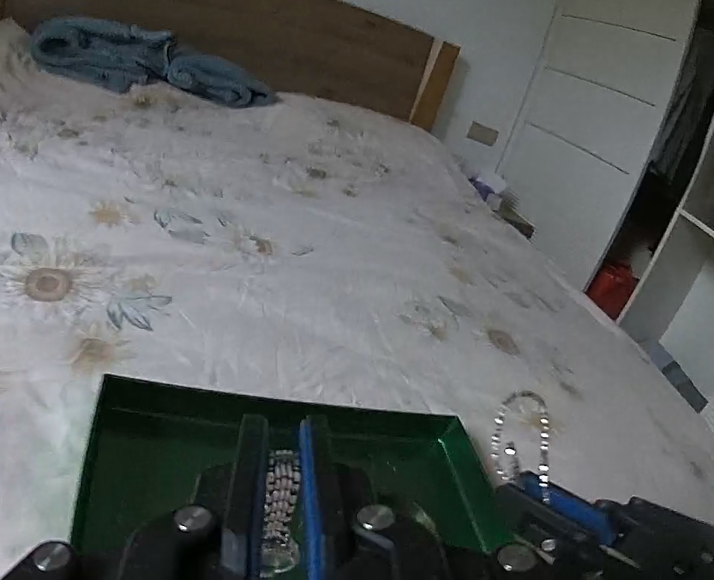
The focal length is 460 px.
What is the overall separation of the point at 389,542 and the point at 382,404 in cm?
35.2

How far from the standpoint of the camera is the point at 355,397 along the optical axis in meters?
0.41

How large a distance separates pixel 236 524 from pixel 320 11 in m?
1.73

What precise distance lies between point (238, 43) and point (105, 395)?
146.8cm

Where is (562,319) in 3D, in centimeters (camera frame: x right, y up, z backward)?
(38.9, -5.1, -80.6)

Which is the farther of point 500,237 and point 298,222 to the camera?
point 500,237

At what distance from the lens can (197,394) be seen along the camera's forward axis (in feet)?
1.01

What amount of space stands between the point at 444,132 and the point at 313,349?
176.3 cm

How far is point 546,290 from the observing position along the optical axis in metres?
0.92

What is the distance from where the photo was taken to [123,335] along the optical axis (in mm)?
364

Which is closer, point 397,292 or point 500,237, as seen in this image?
point 397,292

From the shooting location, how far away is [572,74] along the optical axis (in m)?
1.74

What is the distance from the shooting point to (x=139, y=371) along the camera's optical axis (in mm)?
337

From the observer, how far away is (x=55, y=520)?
8.02 inches

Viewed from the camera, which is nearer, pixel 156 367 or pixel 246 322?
pixel 156 367

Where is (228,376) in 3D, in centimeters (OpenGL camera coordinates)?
(-10.8, -7.4, -37.4)

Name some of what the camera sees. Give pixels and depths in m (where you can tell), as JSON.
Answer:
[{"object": "blue folded blanket", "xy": [142, 62], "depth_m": 1.071}, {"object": "green tray", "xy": [142, 440], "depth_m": 0.284}, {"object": "silver link bracelet", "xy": [281, 492]}]

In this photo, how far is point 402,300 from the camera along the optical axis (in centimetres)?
61.7
